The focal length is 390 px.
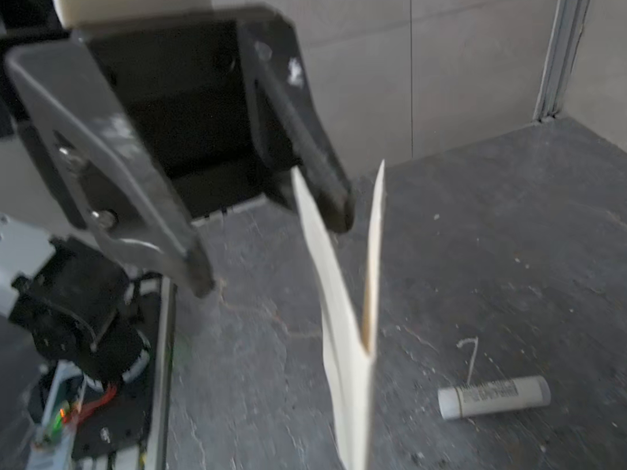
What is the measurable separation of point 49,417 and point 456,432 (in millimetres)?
422

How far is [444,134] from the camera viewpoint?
0.74m

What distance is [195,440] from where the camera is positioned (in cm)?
38.2

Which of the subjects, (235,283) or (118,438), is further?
(235,283)

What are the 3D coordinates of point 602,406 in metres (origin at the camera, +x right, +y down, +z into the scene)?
(0.264, 0.147, 0.312)

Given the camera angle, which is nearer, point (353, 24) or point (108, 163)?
point (108, 163)

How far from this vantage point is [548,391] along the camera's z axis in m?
0.31

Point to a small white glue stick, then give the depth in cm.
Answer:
(494, 397), 31.9 cm

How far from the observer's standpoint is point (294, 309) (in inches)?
18.76

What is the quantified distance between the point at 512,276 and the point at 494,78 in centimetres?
41.9

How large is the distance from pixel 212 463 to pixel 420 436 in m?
0.20

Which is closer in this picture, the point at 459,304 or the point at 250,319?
the point at 459,304

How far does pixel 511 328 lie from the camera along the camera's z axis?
0.39 m

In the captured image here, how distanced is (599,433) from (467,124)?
0.57 metres

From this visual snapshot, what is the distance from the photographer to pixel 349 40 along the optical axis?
0.63m

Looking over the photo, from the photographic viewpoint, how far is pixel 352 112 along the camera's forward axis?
2.264 feet

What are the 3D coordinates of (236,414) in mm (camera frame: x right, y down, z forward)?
(-76, 172, 391)

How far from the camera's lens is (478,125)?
0.75 meters
